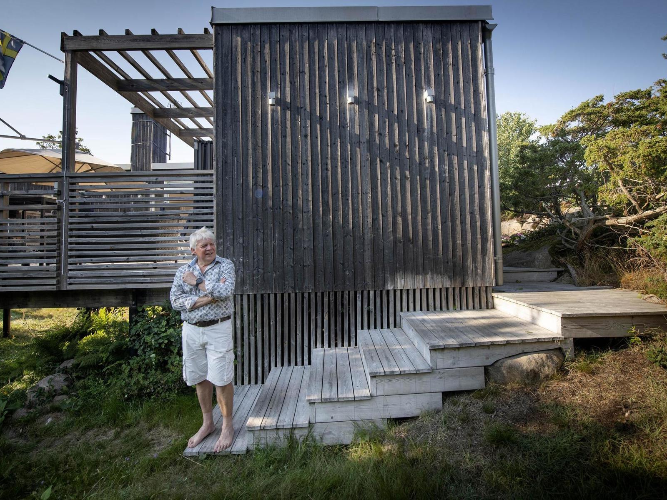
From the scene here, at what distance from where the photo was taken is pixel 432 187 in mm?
4503

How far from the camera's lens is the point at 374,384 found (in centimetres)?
298

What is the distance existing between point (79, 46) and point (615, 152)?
7.64 meters

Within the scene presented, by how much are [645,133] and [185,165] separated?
8005mm

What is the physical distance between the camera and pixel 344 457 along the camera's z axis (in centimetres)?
266

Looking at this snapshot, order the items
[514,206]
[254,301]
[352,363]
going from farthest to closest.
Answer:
[514,206] > [254,301] > [352,363]

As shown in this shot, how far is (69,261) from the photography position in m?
4.74

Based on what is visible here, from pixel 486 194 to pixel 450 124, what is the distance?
1046 millimetres

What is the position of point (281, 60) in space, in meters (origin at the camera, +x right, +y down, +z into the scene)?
(-0.70, -2.55, 4.53)

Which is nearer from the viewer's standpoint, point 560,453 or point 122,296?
point 560,453

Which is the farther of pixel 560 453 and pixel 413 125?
pixel 413 125

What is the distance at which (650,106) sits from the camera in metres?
6.35

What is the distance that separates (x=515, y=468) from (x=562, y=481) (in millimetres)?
248

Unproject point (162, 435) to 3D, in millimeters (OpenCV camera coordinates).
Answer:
(-1697, 1837, 3333)

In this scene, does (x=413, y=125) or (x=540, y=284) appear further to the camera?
(x=540, y=284)

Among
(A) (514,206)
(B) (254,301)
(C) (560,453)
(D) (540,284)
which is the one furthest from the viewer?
(A) (514,206)

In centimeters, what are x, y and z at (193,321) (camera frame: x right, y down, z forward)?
(-114, 59, 274)

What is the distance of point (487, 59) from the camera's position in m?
4.53

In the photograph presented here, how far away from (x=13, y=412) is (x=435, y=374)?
16.1ft

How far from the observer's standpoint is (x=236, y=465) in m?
2.63

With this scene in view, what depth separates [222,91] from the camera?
14.8ft

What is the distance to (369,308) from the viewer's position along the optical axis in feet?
14.6

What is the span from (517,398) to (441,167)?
9.46 feet
